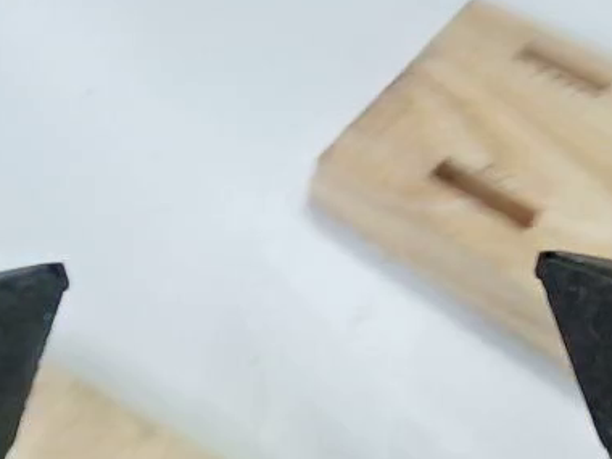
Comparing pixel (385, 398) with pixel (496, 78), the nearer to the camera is pixel (385, 398).
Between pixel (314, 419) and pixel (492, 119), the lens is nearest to pixel (314, 419).
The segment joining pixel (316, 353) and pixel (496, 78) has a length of 144 millimetres.
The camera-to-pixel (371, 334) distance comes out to 180 millimetres.
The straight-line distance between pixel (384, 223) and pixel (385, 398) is 64 millimetres.
